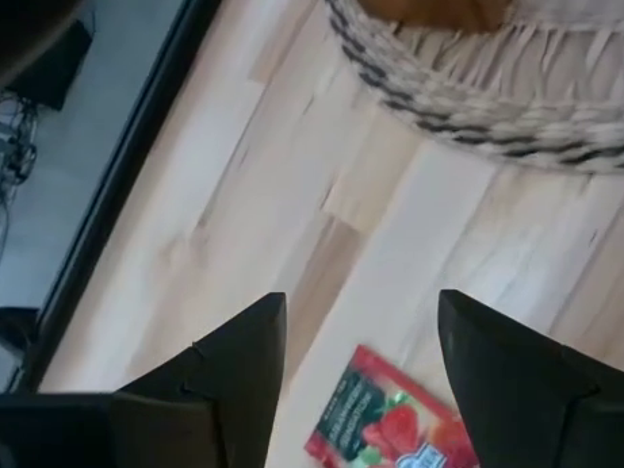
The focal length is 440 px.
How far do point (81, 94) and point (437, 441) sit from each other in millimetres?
2611

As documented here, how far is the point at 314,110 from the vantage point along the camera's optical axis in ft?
0.929

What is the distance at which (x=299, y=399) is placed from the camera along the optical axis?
24.6cm

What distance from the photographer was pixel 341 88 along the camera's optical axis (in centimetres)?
27.4

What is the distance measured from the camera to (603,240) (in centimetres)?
17.8

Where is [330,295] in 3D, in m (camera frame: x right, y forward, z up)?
(0.011, 0.248, -0.035)

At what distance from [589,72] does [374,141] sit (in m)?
0.109

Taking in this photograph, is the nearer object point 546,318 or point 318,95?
point 546,318

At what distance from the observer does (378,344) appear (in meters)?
0.226

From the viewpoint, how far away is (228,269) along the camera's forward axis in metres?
0.298

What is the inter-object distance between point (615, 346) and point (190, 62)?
353 millimetres

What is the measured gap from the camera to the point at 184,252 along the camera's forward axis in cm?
32.6

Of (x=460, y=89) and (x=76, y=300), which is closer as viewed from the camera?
(x=460, y=89)

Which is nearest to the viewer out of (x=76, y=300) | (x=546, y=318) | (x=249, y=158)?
(x=546, y=318)

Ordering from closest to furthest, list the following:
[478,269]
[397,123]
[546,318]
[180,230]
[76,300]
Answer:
[546,318]
[478,269]
[397,123]
[180,230]
[76,300]

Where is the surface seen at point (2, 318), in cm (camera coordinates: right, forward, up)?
(-28.7, 41.0, -7.8)

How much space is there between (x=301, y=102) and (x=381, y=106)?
6.1cm

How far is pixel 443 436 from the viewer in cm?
19.4

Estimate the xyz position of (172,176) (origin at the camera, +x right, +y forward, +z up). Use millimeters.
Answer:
(-111, 353, 46)

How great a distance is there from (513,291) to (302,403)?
12.8cm

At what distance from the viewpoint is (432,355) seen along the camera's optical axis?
0.209 m

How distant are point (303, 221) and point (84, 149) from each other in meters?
2.258

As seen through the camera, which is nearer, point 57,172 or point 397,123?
point 397,123
